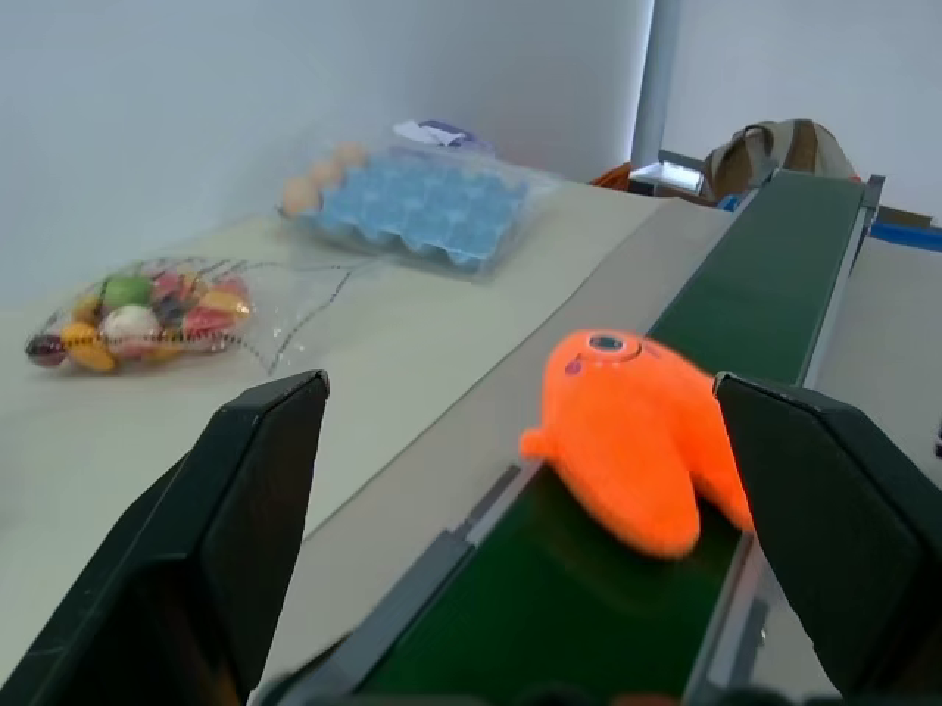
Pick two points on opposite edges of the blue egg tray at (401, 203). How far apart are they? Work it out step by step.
Physical span ≈ 19.1 cm
Edge pixels: (337, 188), (512, 229)
Span in the image = sqrt((512 - 337)^2 + (229 - 188)^2) = 180 px
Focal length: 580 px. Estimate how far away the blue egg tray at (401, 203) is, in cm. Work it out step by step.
Distance = focal length * physical span / span in the image = 580 * 19.1 / 180 = 61.5 cm
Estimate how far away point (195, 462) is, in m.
0.067
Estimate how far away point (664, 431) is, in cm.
20.5
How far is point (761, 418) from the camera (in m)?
0.090
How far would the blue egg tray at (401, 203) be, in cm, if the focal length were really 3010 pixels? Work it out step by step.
Distance = focal length * physical span / span in the image = 3010 * 19.1 / 180 = 319.4 cm
